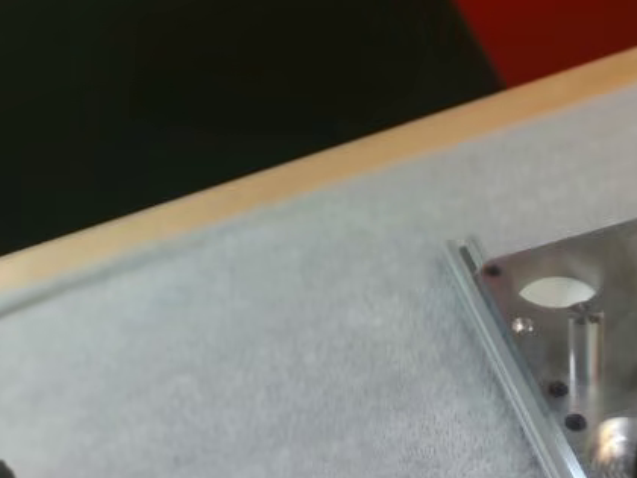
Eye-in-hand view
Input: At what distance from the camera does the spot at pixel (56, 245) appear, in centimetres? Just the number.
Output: 76.5
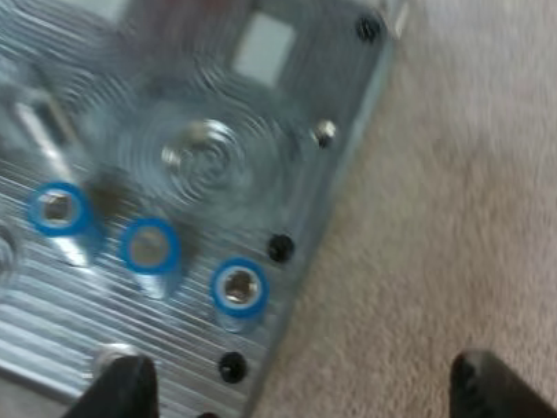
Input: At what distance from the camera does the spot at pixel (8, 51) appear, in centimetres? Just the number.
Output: 31.4
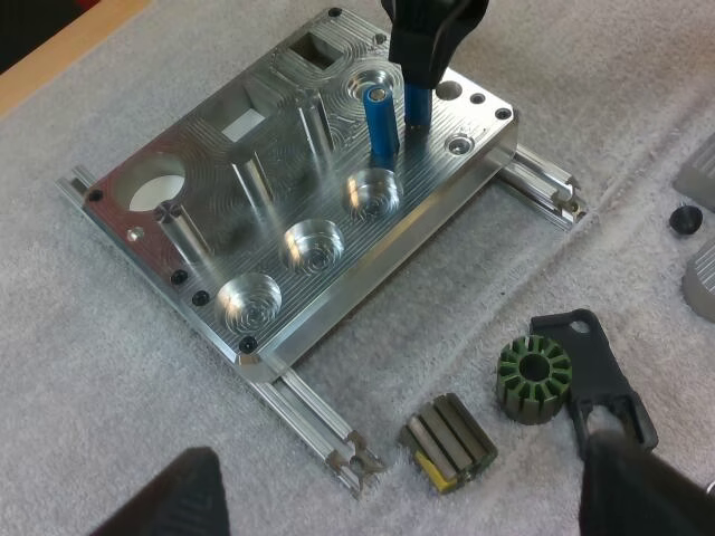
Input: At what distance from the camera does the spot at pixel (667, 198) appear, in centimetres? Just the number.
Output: 46.7
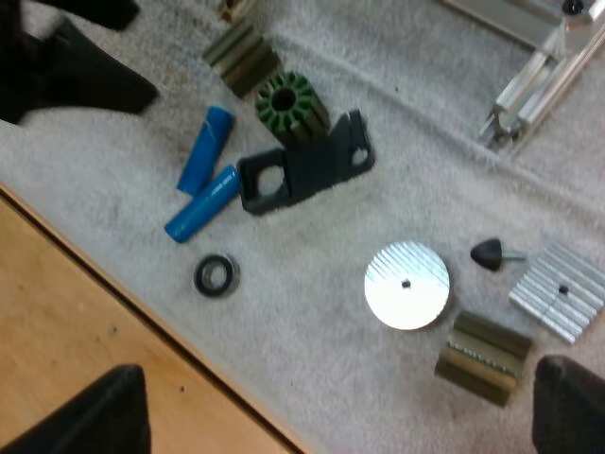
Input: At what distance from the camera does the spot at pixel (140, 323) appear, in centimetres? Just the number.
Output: 41.2
